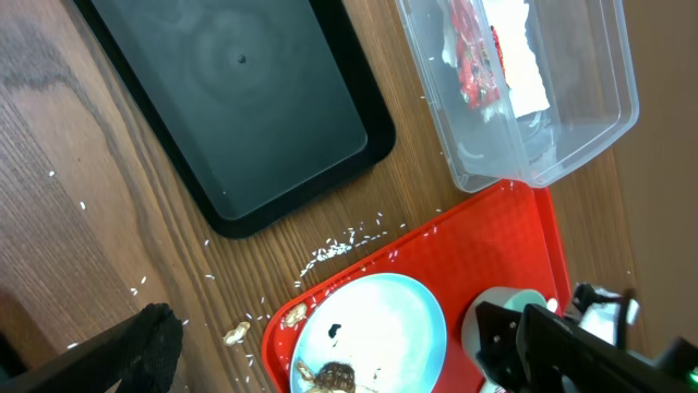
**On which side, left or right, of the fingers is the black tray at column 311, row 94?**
left

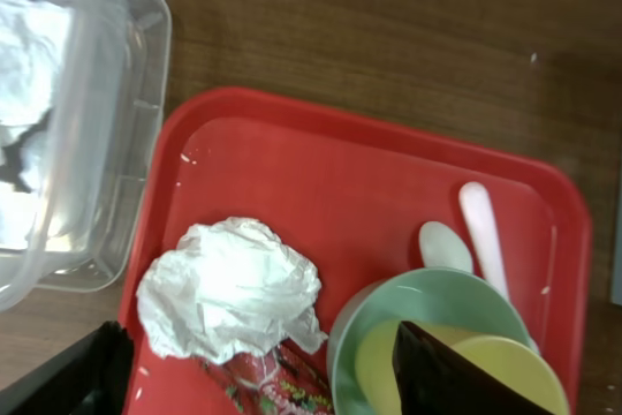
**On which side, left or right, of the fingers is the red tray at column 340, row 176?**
right

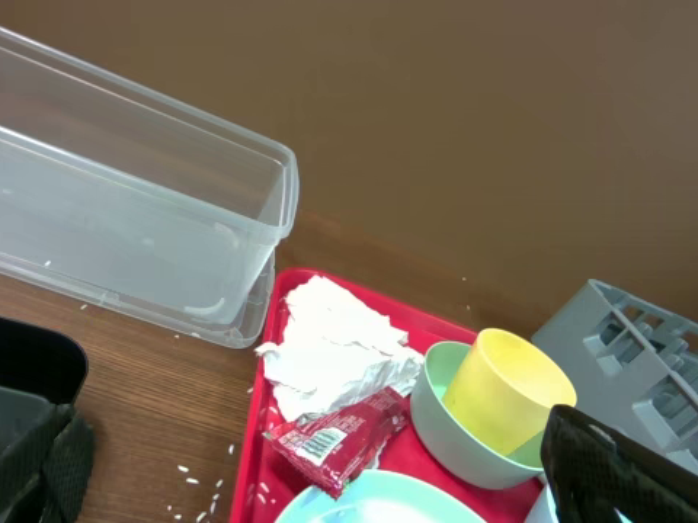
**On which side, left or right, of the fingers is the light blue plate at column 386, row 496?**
right

